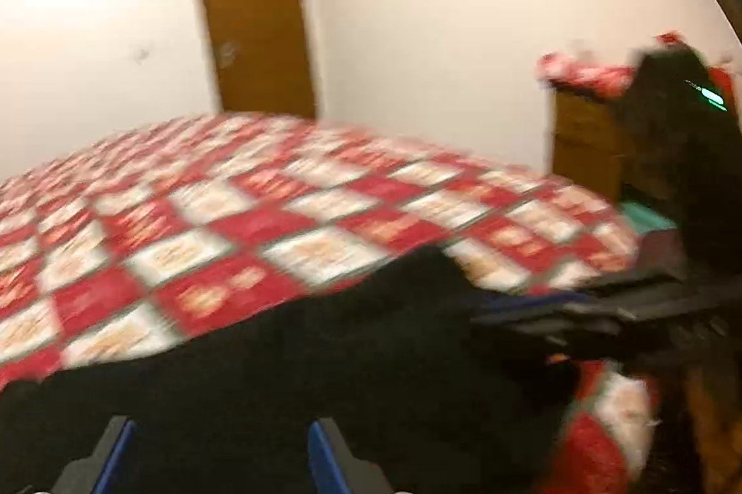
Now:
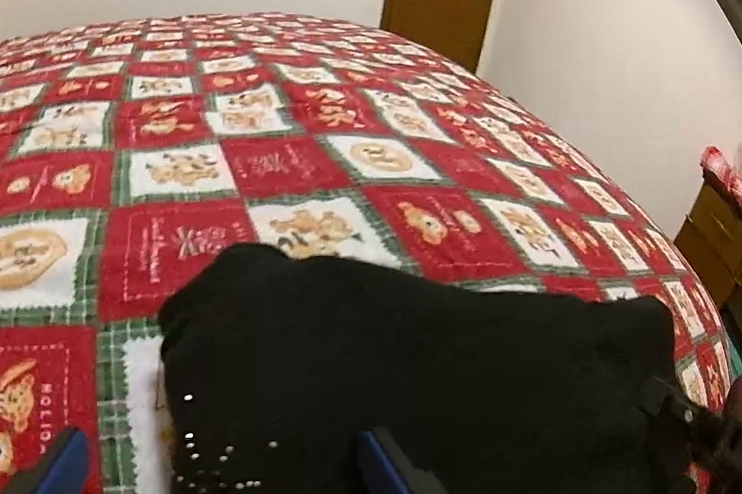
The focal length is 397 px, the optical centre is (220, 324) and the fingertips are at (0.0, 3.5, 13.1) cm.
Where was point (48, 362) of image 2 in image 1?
out of view
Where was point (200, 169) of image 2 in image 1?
[33, 327]
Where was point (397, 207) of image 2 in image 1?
[180, 297]
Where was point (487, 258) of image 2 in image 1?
[259, 304]
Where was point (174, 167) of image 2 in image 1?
[14, 331]
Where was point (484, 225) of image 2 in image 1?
[266, 273]
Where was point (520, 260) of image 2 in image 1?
[299, 290]
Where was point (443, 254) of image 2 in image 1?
[217, 319]
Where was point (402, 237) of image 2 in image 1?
[183, 320]
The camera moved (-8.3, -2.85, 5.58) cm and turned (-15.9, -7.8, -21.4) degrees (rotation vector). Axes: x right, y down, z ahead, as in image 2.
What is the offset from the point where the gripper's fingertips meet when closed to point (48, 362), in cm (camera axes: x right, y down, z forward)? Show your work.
In image 1: out of view, so can't triangulate
Estimated depth ≈ 15.7 cm
Right of the camera ≈ -7.3 cm
Down from the camera ≈ 1.6 cm
From the fingertips = (right, down, depth) - fingertips = (-7.3, 1.6, 15.7) - (0.0, 3.5, 13.1) = (-7.3, -1.9, 2.6) cm
Between the fingers? no
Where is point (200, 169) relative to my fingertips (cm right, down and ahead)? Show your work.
In image 1: (33, 327)
Lens distortion: too large to triangulate
Estimated depth ≈ 27.4 cm
Right of the camera ≈ -1.5 cm
Down from the camera ≈ -11.4 cm
From the fingertips = (right, down, depth) - fingertips = (-1.5, -11.4, 27.4) - (0.0, 3.5, 13.1) = (-1.5, -14.9, 14.3) cm
Between the fingers? no
